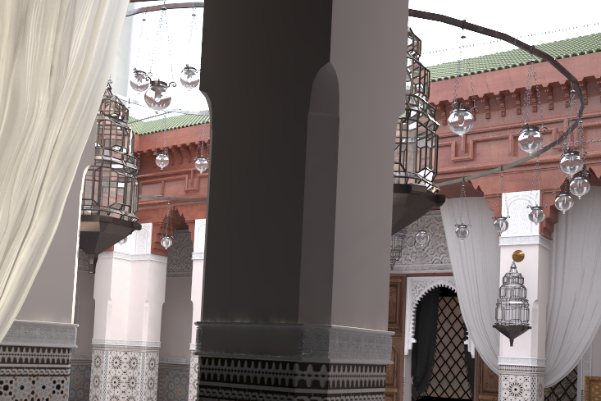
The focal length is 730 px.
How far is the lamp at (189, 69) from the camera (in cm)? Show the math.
Edges: (193, 7), (193, 88)
Real size: about 33.0 cm
Size in pixels = 88 - 7 = 81 px
Depth = focal length * real size / size in pixels = 730 * 33.0 / 81 = 297.4 cm
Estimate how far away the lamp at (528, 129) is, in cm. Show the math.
Edges: (535, 56), (521, 150)
Real size: about 31.0 cm
Size in pixels = sqrt((535 - 521)^2 + (150 - 56)^2) = 95 px
Depth = focal length * real size / size in pixels = 730 * 31.0 / 95 = 238.2 cm
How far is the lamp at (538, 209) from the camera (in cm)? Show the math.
Edges: (537, 157), (537, 224)
Real size: about 33.2 cm
Size in pixels = 224 - 157 = 67 px
Depth = focal length * real size / size in pixels = 730 * 33.2 / 67 = 361.7 cm
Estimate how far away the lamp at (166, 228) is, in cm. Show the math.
Edges: (170, 203), (165, 249)
Real size: about 32.3 cm
Size in pixels = sqrt((170 - 165)^2 + (249 - 203)^2) = 46 px
Depth = focal length * real size / size in pixels = 730 * 32.3 / 46 = 512.6 cm
